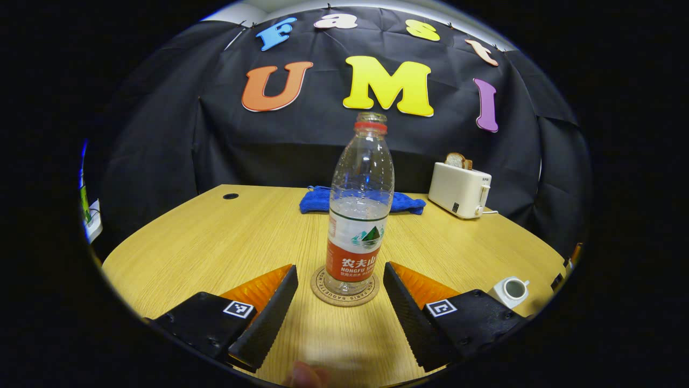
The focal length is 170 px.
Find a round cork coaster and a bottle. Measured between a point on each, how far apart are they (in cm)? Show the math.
Round cork coaster: at (345, 300), depth: about 16.4 cm
Bottle: at (362, 189), depth: about 13.4 cm
Offset across the image: about 14.2 cm
Depth offset = 16.4 - 13.4 = 3.0 cm
Total distance = sqrt(offset across the image^2 + depth offset^2) = sqrt(14.2^2 + 3.0^2) = 14.5 cm
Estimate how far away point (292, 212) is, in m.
0.411
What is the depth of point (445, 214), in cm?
44.3
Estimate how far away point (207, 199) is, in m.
0.409
